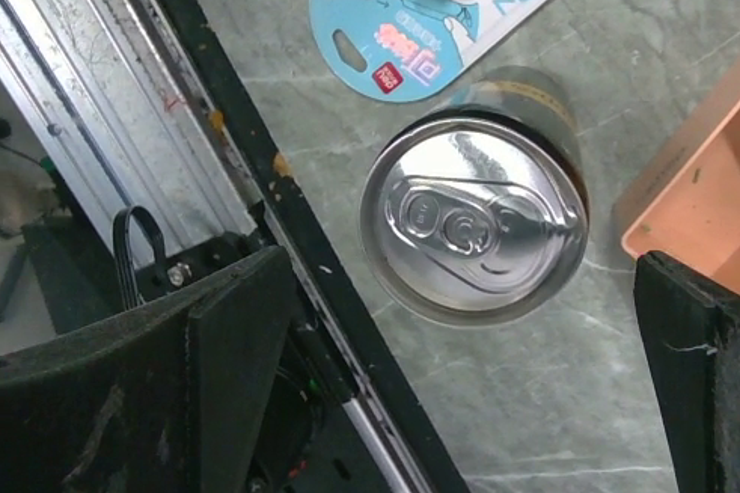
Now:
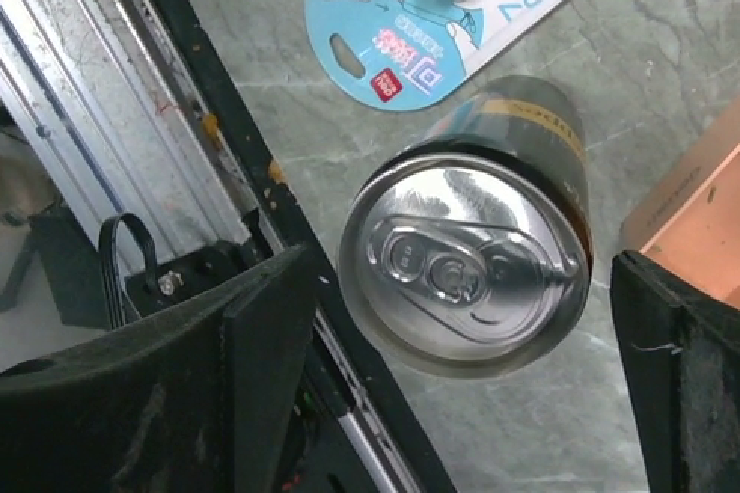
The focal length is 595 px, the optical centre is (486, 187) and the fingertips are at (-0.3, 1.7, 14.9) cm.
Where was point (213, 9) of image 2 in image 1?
[220, 9]
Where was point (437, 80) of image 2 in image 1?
[436, 72]
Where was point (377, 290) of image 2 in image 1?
[394, 246]
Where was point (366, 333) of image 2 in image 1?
[384, 293]
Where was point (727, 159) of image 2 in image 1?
[709, 138]
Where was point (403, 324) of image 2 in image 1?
[418, 279]
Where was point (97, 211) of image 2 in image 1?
[105, 207]
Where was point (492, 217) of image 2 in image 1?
[500, 175]
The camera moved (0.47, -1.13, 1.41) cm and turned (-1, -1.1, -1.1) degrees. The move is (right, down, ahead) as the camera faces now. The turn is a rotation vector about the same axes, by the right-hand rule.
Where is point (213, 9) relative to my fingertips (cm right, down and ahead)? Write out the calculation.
In image 1: (220, 9)
Lens distortion: small
Without the rotation = (220, 9) rotated by (1, 1.1, 1.1) degrees = (236, -6)
Shift in x = 236 − 213 = 23 px
Pixels from centre = 236 − 486 = -250 px
Depth = (focal length × move right − pixels from centre × move ahead) / shift = (595 × 0.47 − (-250) × 1.41) / 23 = (279.65 − (-352.5)) / 23 = 632.15 / 23 = 27.5 cm
Right of the camera = (x − centre x) × depth / focal length = (213 − 486) × 27.5 / 595 = -12.6 cm
Down from the camera = (y − centre y) × depth / focal length = (9 − 187) × 27.5 / 595 = -8.2 cm
Offset = (right, down, depth) − fingertips = (-12.6, -8.2, 27.5) − (-0.3, 1.7, 14.9) = (-12.3, -9.9, 12.6) cm
Would closing now pinch that exact spot? no
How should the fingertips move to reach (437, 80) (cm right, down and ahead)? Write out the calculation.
In image 1: (436, 72)
Lens distortion: small
Without the rotation = (436, 72) rotated by (1, 1.1, 1.1) degrees = (450, 61)
Shift in y = 61 − 80 = -19 px
Pixels from centre = 61 − 187 = -126 px
Depth = (focal length × move down − pixels from centre × move ahead) / shift = (595 × (-1.13) − (-126) × 1.41) / (-19) = (-672.35 − (-177.66)) / (-19) = -494.69 / (-19) = 26.0 cm
Right of the camera = (x − centre x) × depth / focal length = (437 − 486) × 26.0 / 595 = -2.1 cm
Down from the camera = (y − centre y) × depth / focal length = (80 − 187) × 26.0 / 595 = -4.7 cm
Offset = (right, down, depth) − fingertips = (-2.1, -4.7, 26.0) − (-0.3, 1.7, 14.9) = (-1.8, -6.4, 11.1) cm
Would closing now pinch that exact spot? no
